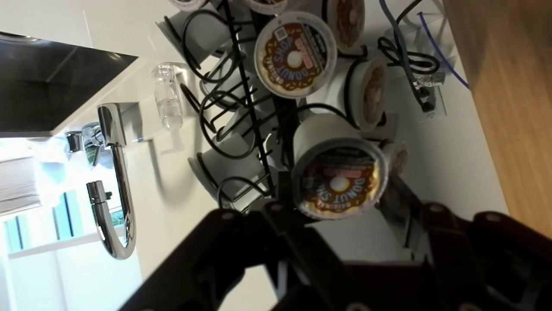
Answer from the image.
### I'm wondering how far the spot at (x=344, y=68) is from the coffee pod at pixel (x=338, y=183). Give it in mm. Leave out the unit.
97

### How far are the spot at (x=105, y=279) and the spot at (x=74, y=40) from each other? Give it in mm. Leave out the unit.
1194

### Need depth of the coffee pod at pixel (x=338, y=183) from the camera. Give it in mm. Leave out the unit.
148

